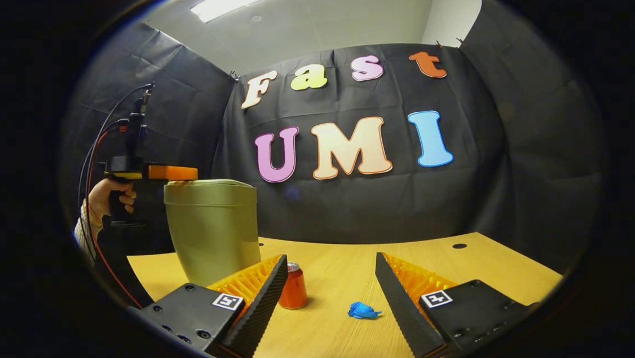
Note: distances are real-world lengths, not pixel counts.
Distance, point column 248, row 141 to point column 257, row 88?

50.7 cm

How far off is point column 301, row 240 from whoever took this picture?

89.1 cm

Need depth of point column 248, row 141 from the camera.

108.1 cm

How much distance lies between point column 301, row 240 and point column 268, row 244, point to point?

18.2 cm

distance from camera to point column 257, row 88?

115.3 cm

